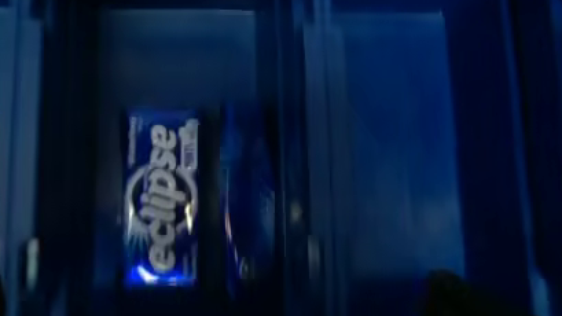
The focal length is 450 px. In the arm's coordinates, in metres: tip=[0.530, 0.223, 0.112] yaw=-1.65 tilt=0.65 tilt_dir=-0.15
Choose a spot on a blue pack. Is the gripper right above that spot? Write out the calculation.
Blue pack: pixel (161, 199)
Spot straight below the gripper: (207, 239)
Offset right in the picture ≈ -0.020 m
Offset up in the picture ≈ 0.016 m
Picture right, in the arm's axes = (cos(yaw), sin(yaw)) = (cos(-1.65), sin(-1.65)) = (-0.079, -0.997)
Picture up, in the arm's axes = (-sin(yaw), cos(yaw)) = (0.997, -0.079)
Move = offset right * picture right + offset up * picture up = -0.020 * (-0.079, -0.997) + 0.016 * (0.997, -0.079) = (0.018, 0.019) m
New position = tip + move = (0.530, 0.223) + (0.018, 0.019) = (0.548, 0.242) m
Distance to move = sqrt(0.018^2 + 0.019^2) = 0.026 m
Lined up (within 0.02 m)? 0.026 >= 0.02, so no
